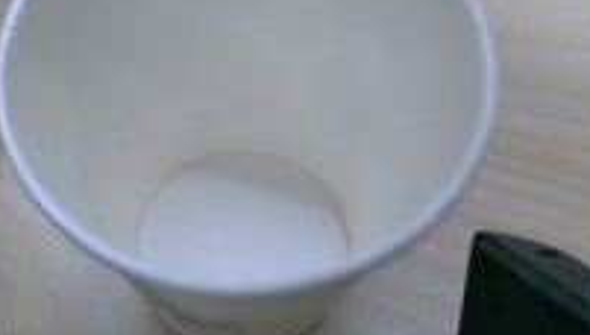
single white cup position in the image: (250, 95)
the surface at (427, 139) z-depth: 11.9 cm
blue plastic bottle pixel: Not in view
